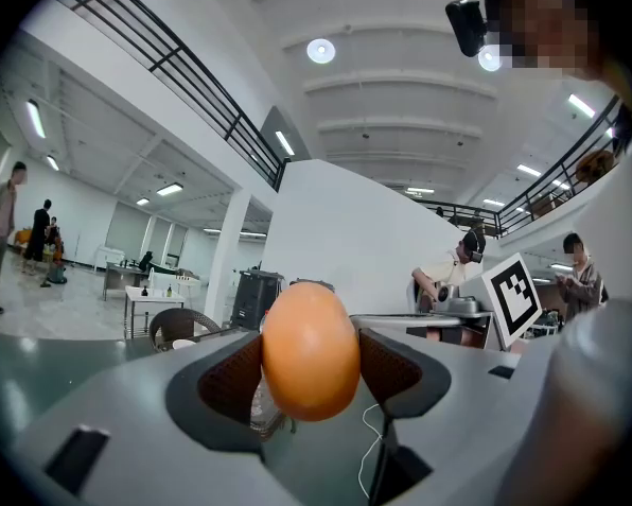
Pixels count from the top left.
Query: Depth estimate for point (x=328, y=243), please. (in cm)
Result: 273 cm
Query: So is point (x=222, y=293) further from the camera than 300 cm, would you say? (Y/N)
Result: N
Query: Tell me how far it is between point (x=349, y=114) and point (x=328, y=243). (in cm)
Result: 441 cm
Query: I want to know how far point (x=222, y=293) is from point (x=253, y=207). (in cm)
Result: 224 cm
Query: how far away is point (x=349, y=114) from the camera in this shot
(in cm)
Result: 401 cm
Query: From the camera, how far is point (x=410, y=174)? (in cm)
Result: 583 cm
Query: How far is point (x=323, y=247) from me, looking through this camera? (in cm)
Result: 273 cm
